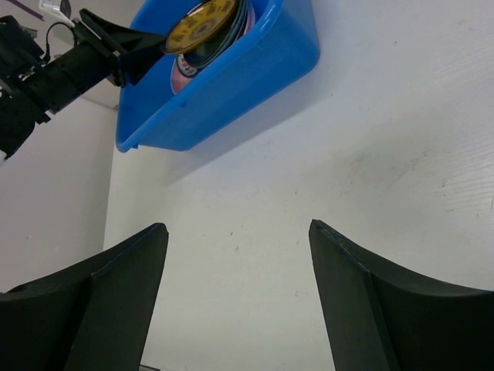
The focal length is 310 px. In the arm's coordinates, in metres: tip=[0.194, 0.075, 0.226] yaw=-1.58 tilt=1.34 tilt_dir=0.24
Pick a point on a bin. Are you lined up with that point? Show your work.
Bin: at (255, 69)
Where the gripper would land if lowered straight down: (404, 261)
Offset right in the picture ≈ -0.104 m
Offset up in the picture ≈ 0.238 m
Picture right, in the arm's axes = (cos(yaw), sin(yaw)) = (cos(-1.58), sin(-1.58)) = (-0.009, -1.000)
Picture up, in the arm's axes = (-sin(yaw), cos(yaw)) = (1.000, -0.009)
Move = offset right × picture right + offset up × picture up = -0.104 × (-0.009, -1.000) + 0.238 × (1.000, -0.009) = (0.239, 0.102) m
Goal = tip + move = (0.194, 0.075) + (0.239, 0.102) = (0.433, 0.177) m
Length of the move = √(0.239² + 0.102²) = 0.260 m
Lined up (within 0.02 m)? 0.260 ≥ 0.02, so no
